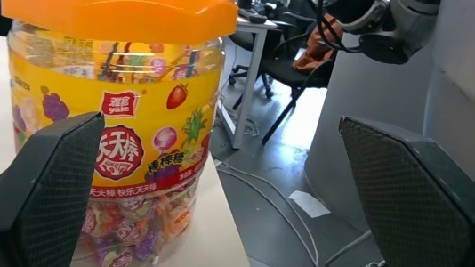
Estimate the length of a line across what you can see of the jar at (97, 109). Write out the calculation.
Physical size ≈ 11.6 cm
Opposite edges: (13, 118), (217, 98)
Size in the image = √((217 − 13)² + (118 − 98)²) = 205 px
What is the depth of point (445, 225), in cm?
6.1
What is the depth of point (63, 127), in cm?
8.3
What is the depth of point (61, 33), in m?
0.167
